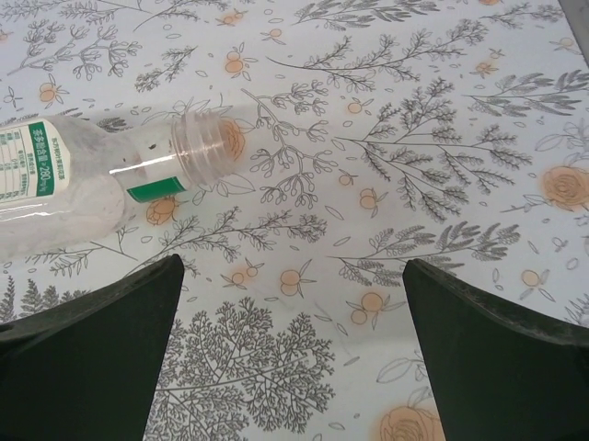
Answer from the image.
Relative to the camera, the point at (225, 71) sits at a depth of 26.3 cm.
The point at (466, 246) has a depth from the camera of 20.9 cm.
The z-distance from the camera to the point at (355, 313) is 19.9 cm.
